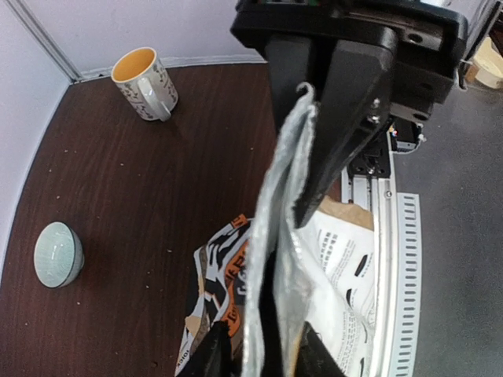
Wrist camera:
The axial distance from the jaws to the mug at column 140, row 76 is 34.2 centimetres.
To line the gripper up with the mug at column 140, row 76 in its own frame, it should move 19.1 centimetres left and 11.1 centimetres up.
